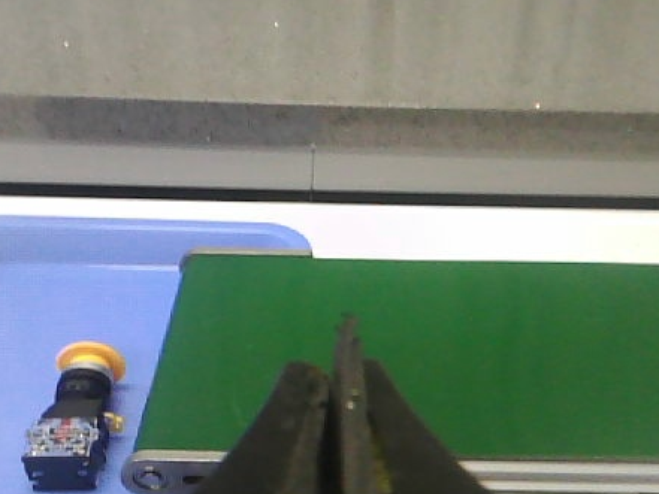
The surface at (517,239) lies at roughly 59.3 centimeters from the camera.
Measured from the camera, the farther of the surface at (6,215) and the surface at (428,385) is the surface at (6,215).
In this photo, of the surface at (653,232) and the surface at (420,430), the one closer to the camera is the surface at (420,430).
The real-world distance between the surface at (6,215) and the surface at (420,430) is approximately 51.7 centimeters.
The estimated depth of the surface at (348,54) from the camera is 66.5 centimeters.
In this image, the depth of the surface at (177,470) is roughly 32.5 centimeters.
